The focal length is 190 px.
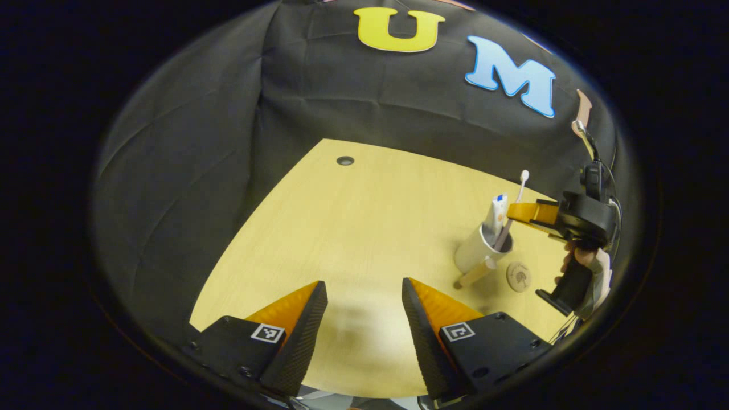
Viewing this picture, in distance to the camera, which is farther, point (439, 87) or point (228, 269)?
point (439, 87)

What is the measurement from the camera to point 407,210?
1.541 feet

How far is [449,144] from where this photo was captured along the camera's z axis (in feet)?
1.970

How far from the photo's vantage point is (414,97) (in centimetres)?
50.4

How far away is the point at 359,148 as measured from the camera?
0.662 m

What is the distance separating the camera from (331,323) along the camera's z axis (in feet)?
0.830

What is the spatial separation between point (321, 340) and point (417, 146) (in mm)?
721

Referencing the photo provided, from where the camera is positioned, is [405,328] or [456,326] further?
[405,328]

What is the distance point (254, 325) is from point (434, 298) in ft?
0.379

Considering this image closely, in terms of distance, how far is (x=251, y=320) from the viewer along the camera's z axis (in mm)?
72

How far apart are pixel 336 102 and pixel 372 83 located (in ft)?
0.517

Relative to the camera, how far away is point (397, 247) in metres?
0.386

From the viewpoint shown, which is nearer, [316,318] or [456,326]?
[456,326]

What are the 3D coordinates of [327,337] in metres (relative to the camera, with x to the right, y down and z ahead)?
(-0.061, 0.249, 0.229)

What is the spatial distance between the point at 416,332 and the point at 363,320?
22.8 centimetres

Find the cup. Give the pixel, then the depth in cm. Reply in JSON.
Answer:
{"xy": [478, 250], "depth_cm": 28.3}

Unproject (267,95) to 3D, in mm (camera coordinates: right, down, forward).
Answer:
(-420, -557, 567)

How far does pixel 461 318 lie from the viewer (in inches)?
3.04
